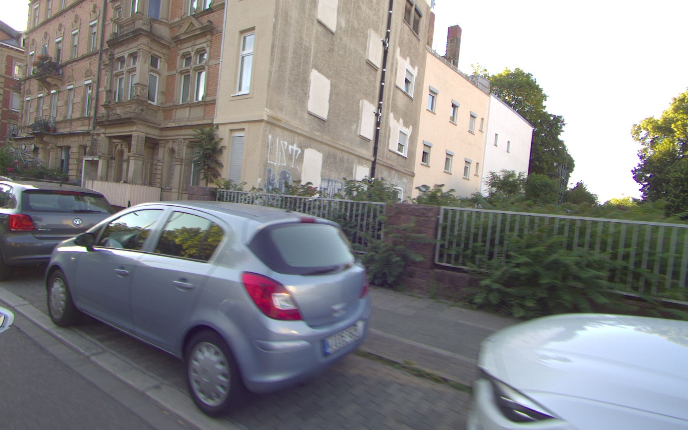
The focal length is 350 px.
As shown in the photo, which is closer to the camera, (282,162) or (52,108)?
(282,162)

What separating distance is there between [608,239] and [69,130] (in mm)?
28403

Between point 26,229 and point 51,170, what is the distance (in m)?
25.9

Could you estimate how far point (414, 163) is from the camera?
2377 centimetres

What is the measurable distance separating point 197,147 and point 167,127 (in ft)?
10.7

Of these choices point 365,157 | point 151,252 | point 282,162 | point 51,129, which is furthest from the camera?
point 51,129

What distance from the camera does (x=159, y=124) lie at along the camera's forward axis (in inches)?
652

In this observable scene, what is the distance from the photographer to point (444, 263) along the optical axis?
6827mm

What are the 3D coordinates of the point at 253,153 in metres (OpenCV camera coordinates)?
(-3.36, -2.50, 12.88)

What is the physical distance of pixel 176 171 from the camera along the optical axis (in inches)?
619

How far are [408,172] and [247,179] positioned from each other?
41.4ft

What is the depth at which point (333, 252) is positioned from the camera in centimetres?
311

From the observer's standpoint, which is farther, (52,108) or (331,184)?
(52,108)

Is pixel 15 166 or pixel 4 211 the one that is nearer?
pixel 4 211

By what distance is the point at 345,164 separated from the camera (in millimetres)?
17171

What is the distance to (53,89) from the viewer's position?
81.2 ft

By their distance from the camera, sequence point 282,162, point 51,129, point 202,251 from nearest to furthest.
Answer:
point 202,251 → point 282,162 → point 51,129

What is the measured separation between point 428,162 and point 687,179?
98.9 feet

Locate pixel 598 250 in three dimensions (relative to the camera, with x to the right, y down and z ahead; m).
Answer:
(4.65, 0.46, 6.51)

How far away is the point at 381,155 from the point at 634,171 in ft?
126

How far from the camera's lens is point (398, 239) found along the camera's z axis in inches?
270

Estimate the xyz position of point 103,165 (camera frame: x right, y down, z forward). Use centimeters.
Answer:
(-1200, -283, 1751)

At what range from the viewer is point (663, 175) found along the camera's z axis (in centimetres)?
3798
